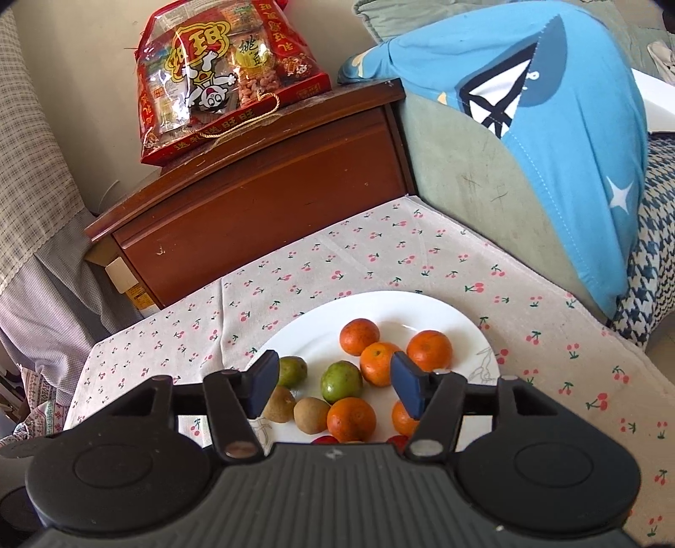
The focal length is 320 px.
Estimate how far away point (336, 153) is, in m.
0.40
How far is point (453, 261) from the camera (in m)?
0.30
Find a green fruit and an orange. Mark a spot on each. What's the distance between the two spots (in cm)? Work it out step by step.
Green fruit: at (341, 381), depth ≈ 20.5 cm
Orange: at (351, 419), depth ≈ 17.9 cm
Gap in the image plane ≈ 1.8 cm
Depth gap = 20.5 - 17.9 = 2.6 cm
Distance = √(gap in the image plane² + depth gap²) = √(1.8² + 2.6²) = 3.2 cm
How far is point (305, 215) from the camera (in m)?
0.43
